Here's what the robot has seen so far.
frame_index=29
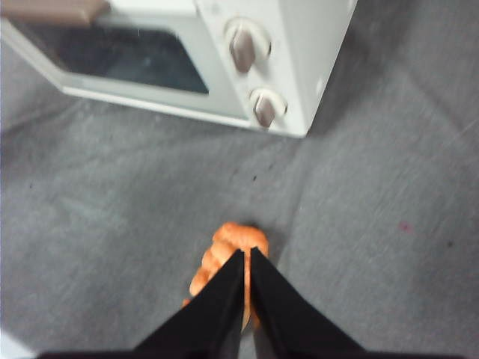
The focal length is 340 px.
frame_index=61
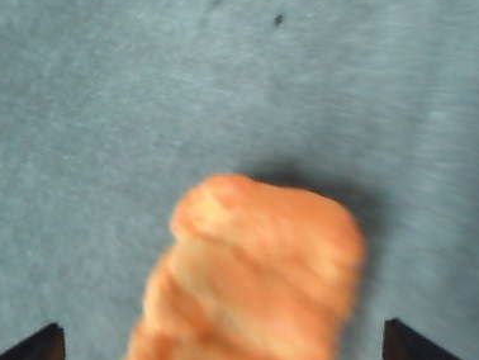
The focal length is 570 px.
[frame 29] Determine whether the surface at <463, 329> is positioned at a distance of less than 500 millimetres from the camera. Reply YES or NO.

YES.

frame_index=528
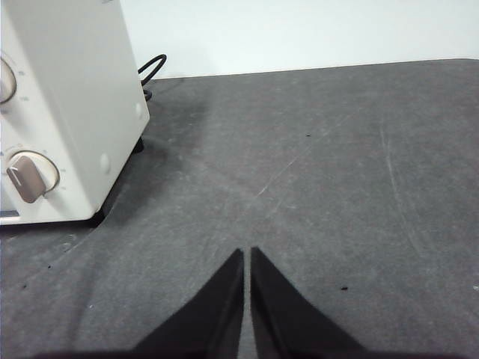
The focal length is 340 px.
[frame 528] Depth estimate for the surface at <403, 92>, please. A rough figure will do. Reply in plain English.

Relative to the camera, the surface at <403, 92> sits at a depth of 545 millimetres.

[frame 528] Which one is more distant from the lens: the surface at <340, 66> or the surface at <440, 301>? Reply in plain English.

Between the surface at <340, 66> and the surface at <440, 301>, the one lying at greater depth is the surface at <340, 66>.

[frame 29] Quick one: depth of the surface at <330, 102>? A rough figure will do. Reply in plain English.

The surface at <330, 102> sits 391 millimetres from the camera.

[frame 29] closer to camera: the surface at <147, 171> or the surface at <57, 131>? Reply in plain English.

The surface at <147, 171> and the surface at <57, 131> differ in depth, and the closer of them is the surface at <147, 171>.

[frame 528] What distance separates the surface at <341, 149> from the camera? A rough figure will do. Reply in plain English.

Seen from the camera, the surface at <341, 149> lies at a depth of 408 millimetres.

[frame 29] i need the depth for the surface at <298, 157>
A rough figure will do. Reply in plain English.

From where the picture was taken, the surface at <298, 157> is about 370 millimetres away.

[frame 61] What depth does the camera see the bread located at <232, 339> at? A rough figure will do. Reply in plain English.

The camera is separated from the bread located at <232, 339> by 149 millimetres.

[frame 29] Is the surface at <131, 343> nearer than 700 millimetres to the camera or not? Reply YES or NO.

YES.

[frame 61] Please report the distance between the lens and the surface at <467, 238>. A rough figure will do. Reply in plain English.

Measured from the camera, the surface at <467, 238> is 181 millimetres away.

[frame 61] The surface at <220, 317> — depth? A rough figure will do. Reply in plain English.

The camera is separated from the surface at <220, 317> by 152 millimetres.

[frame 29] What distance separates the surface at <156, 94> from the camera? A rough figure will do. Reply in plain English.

The distance between the camera and the surface at <156, 94> comes out to 401 millimetres.

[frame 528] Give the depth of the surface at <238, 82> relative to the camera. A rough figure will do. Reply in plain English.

By my estimate, the surface at <238, 82> is 643 millimetres from the camera.

